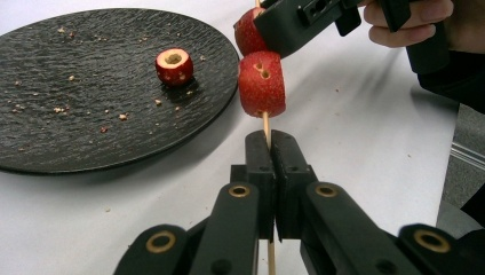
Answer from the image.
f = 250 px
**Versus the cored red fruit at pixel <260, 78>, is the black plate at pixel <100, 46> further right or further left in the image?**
left

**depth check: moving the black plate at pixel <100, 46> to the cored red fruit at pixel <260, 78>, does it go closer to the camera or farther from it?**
closer

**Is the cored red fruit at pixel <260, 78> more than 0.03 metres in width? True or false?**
false

